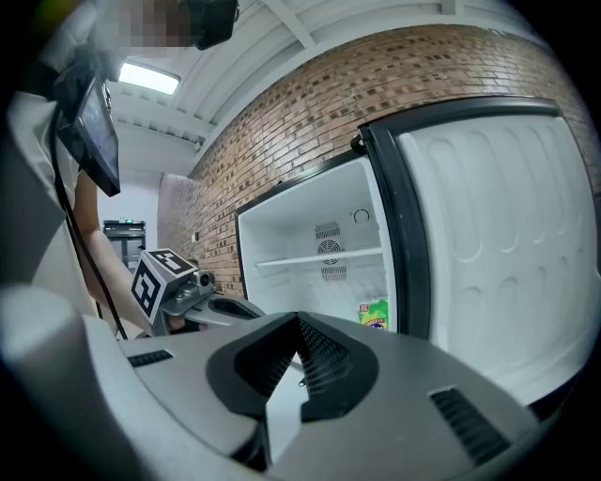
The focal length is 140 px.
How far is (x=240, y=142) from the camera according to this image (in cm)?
98.2

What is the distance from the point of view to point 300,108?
2.230ft

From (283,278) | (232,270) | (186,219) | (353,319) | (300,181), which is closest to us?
(300,181)

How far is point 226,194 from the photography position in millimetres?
1076

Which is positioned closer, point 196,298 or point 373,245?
point 196,298

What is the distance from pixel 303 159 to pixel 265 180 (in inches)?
11.22

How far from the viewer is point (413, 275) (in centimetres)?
13.0

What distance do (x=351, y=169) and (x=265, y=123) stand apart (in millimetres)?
979

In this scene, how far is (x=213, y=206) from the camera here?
3.961 ft

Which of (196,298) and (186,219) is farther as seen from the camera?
(186,219)

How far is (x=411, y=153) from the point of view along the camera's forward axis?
125mm

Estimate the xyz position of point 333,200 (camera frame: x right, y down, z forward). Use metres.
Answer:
(0.091, -0.101, 0.365)

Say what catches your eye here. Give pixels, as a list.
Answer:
- wall [309,102]

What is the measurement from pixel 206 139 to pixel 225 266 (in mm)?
1659

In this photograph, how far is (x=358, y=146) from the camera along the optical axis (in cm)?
19.7

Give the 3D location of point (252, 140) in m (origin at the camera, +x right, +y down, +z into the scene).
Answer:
(-0.357, -0.732, 0.903)

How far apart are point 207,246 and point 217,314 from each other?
1454 mm

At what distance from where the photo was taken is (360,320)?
0.372 metres
